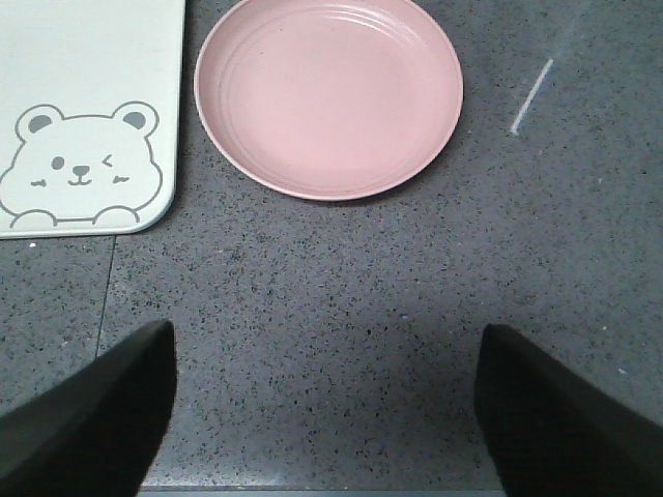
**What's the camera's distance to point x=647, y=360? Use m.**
0.340

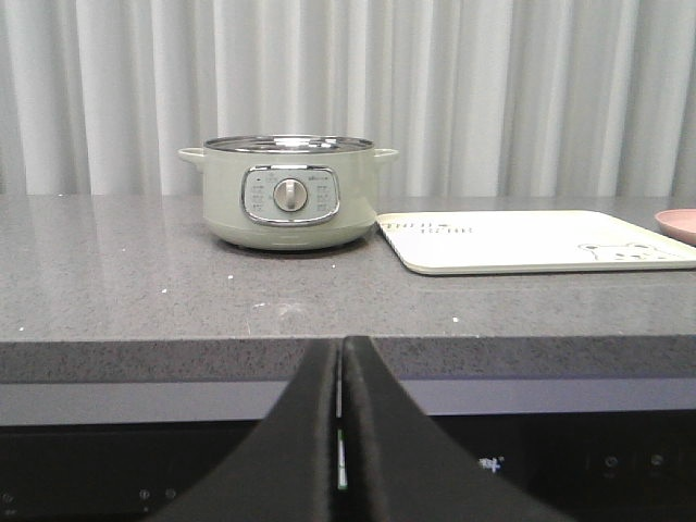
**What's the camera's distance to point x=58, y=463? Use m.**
0.495

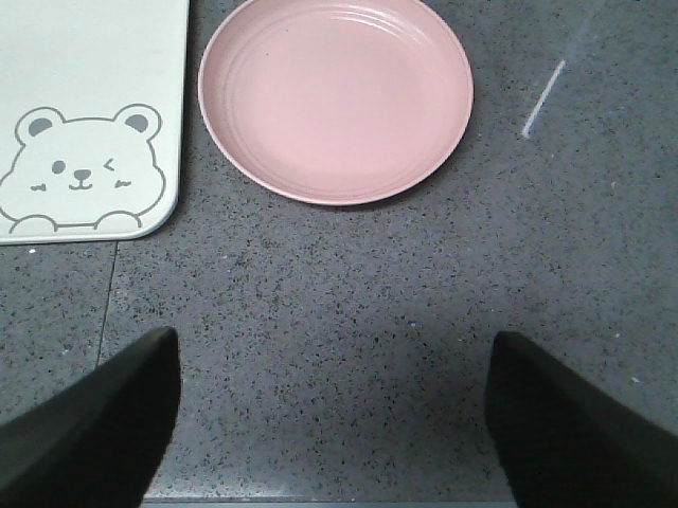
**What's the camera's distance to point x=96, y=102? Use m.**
0.398

